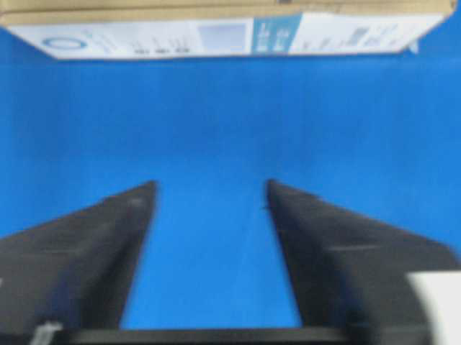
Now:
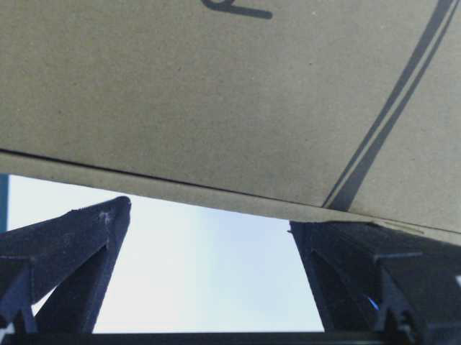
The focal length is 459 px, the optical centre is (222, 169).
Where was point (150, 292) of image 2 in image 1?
out of view
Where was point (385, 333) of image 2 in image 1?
on the gripper
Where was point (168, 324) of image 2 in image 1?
out of view
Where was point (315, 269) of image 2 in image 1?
on the gripper
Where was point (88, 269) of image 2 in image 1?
on the gripper
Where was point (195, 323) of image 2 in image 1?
out of view
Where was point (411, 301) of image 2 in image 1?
on the gripper
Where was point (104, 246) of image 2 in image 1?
on the gripper
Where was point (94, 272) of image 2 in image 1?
on the gripper
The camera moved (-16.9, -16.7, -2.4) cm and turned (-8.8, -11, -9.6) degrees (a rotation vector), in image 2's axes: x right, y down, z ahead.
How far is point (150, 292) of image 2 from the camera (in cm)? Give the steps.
Same point in image 1: out of view, so can't triangulate
Estimated depth ≈ 33.4 cm
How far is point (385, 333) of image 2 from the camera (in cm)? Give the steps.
Same point in image 1: it moves with the camera, so can't triangulate
Estimated depth ≈ 8.7 cm
